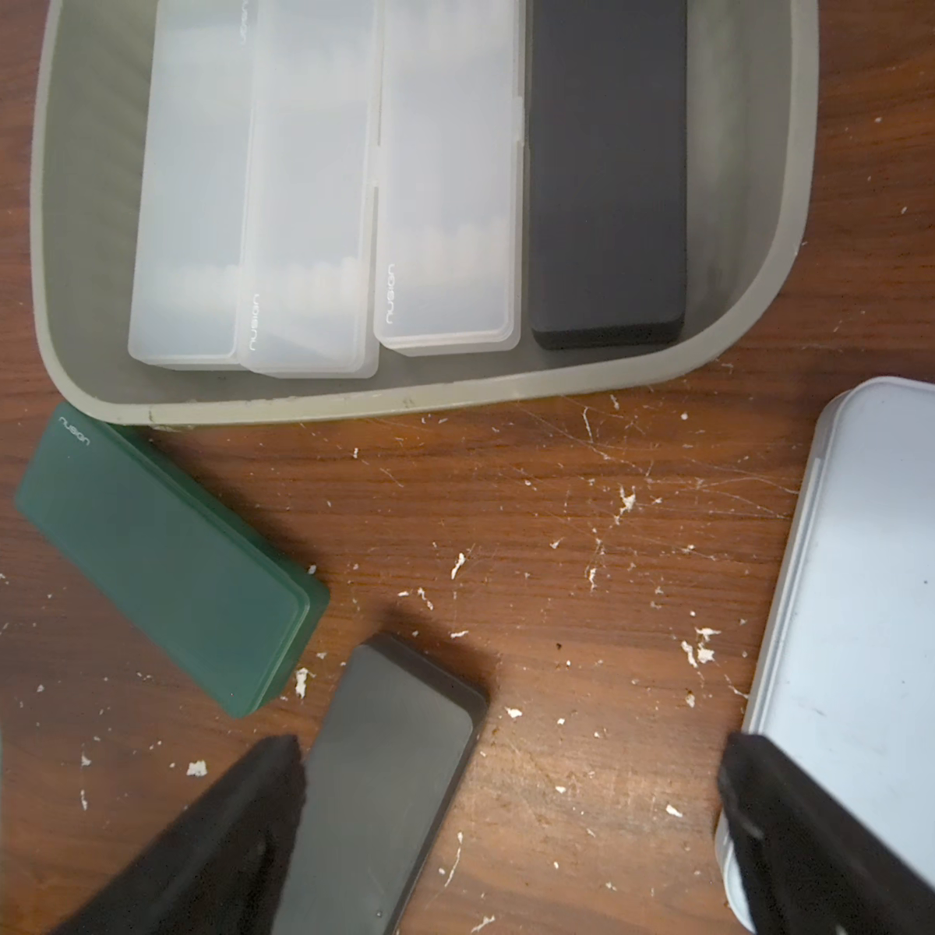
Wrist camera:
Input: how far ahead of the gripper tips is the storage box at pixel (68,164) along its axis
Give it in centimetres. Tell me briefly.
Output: The storage box at pixel (68,164) is 25.8 centimetres ahead.
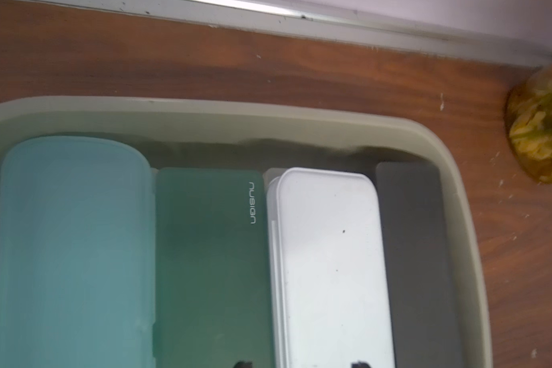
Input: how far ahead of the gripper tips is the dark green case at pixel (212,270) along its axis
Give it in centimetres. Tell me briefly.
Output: The dark green case is 7.3 centimetres ahead.
